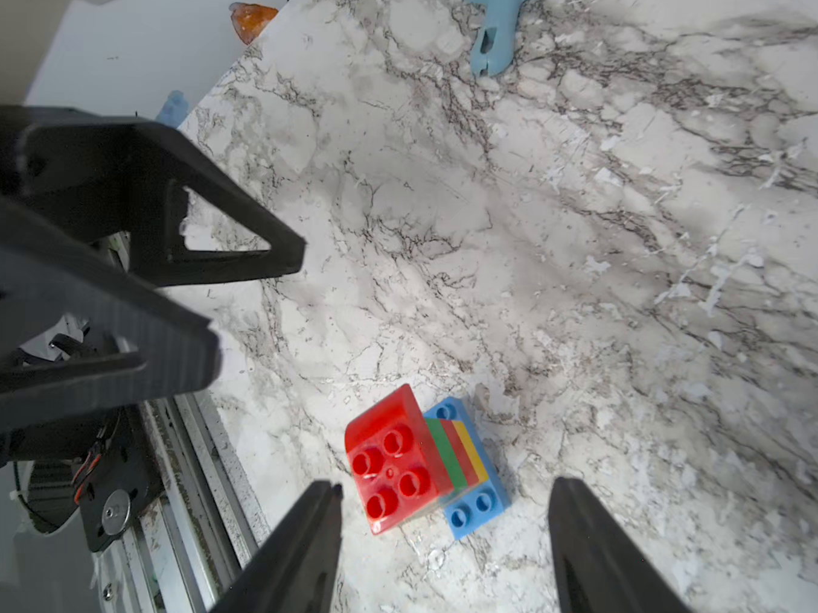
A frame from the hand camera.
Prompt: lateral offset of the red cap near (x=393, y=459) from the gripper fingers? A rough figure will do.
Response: Left 2 centimeters.

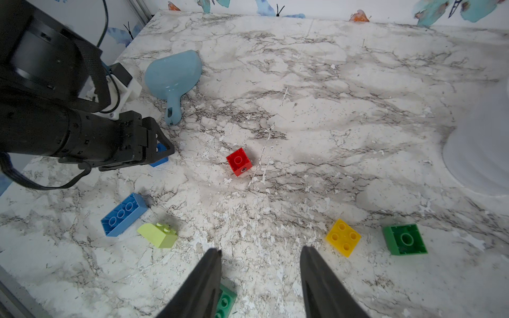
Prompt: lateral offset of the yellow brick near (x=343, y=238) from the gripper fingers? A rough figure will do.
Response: Right 11 centimeters.

